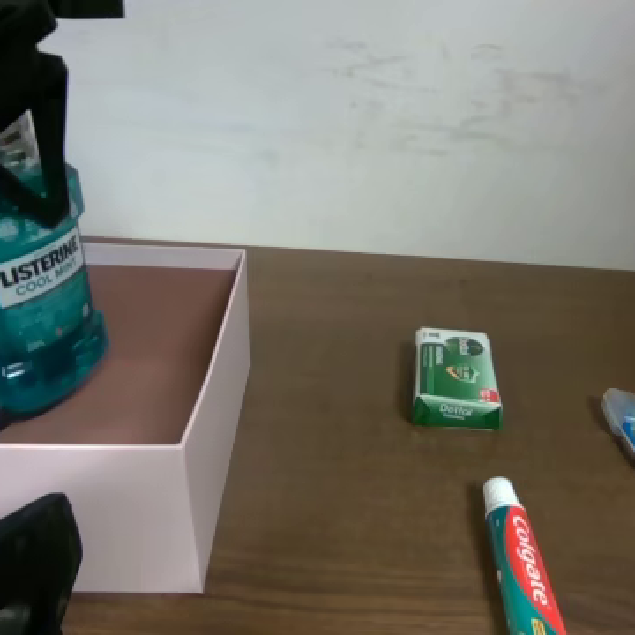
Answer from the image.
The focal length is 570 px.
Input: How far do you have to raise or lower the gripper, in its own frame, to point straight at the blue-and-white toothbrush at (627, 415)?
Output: 0.147m down
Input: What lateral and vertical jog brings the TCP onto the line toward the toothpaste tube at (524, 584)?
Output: 0.077m right and 0.146m down
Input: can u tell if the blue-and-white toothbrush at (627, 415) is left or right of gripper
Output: right
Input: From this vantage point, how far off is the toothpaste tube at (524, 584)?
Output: 0.257m
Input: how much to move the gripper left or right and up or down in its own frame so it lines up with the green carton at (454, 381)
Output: 0.065m right and 0.126m down
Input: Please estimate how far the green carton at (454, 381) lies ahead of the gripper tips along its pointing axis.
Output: 0.255m
